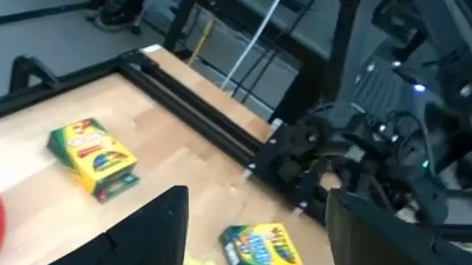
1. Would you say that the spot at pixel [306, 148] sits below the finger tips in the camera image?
No.
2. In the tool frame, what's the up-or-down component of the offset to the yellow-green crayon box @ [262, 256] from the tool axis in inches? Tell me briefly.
A correction of 10.6 inches down.
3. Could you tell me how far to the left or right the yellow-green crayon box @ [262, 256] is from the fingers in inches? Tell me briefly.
From here, 1.8 inches to the right.
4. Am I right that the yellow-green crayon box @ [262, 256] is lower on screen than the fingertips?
Yes.
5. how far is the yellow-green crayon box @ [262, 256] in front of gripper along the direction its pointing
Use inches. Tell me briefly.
Approx. 13.0 inches.
